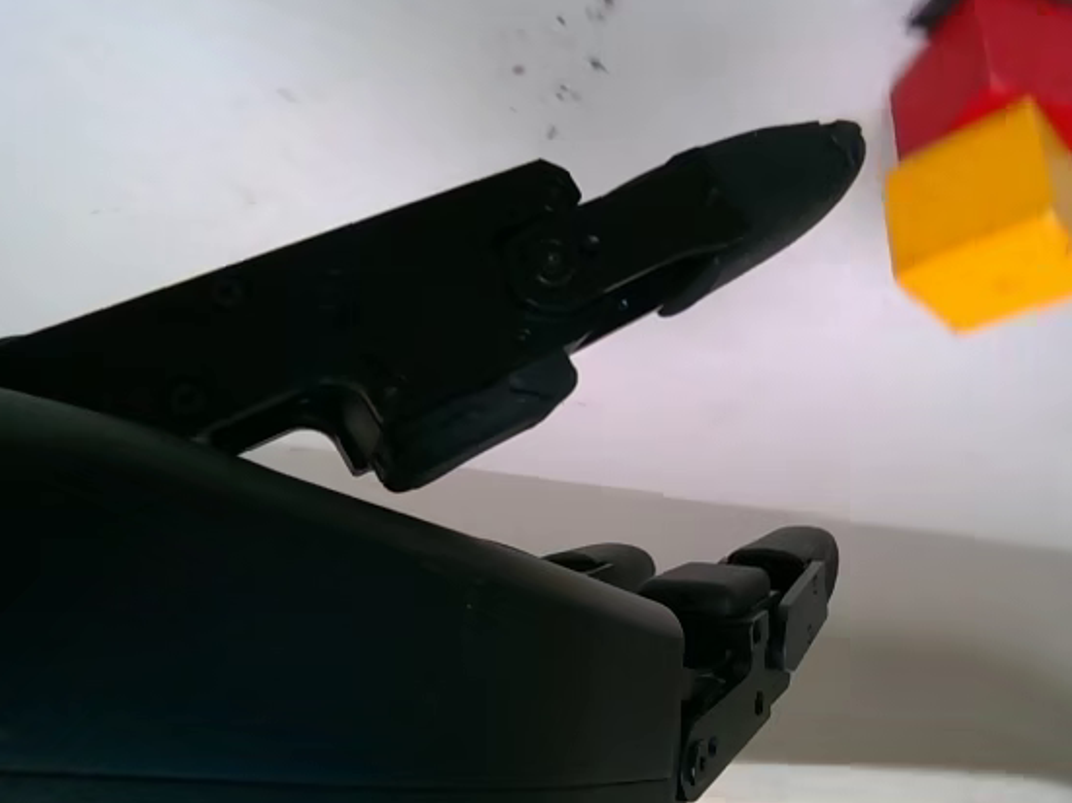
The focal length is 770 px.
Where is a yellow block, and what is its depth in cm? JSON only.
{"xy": [993, 230], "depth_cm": 22.5}
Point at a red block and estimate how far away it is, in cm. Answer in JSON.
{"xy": [1014, 41], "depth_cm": 23.8}
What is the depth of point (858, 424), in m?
0.61
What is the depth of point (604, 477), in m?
0.77
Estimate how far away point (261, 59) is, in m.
0.30
